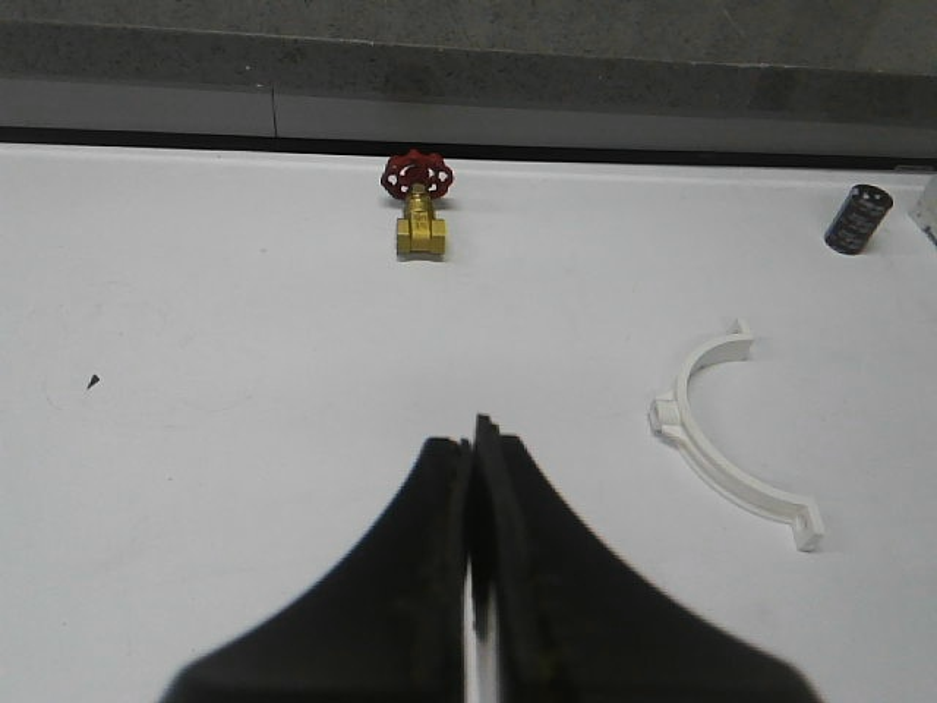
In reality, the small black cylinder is 3 centimetres wide.
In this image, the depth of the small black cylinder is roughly 52 centimetres.
